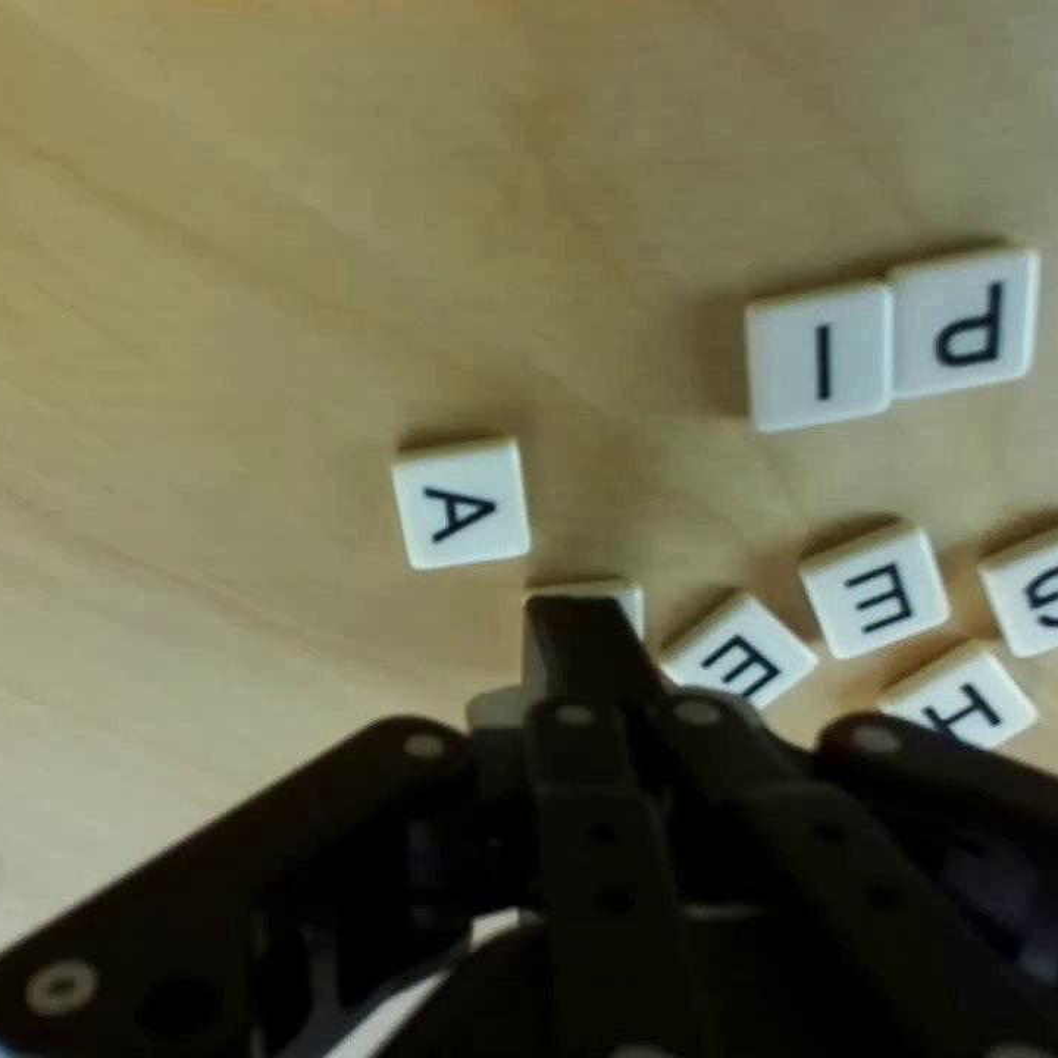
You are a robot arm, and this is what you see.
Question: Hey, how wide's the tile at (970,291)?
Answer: Close to 0.7 inches.

